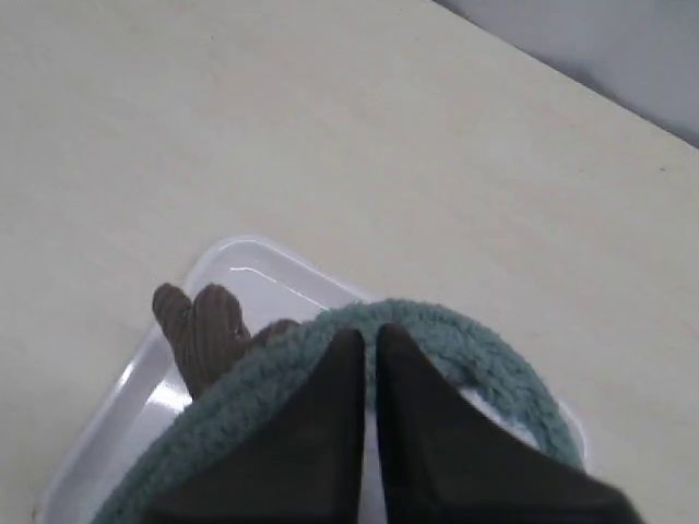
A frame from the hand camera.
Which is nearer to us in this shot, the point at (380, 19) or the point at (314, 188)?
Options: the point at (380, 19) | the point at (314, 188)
the point at (314, 188)
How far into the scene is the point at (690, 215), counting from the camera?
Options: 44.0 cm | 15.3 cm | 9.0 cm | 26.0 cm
44.0 cm
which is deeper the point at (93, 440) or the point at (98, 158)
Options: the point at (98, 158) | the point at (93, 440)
the point at (98, 158)
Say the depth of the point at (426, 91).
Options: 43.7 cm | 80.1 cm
43.7 cm
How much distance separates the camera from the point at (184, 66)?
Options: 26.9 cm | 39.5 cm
39.5 cm
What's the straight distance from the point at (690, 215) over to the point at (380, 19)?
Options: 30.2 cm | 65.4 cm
30.2 cm
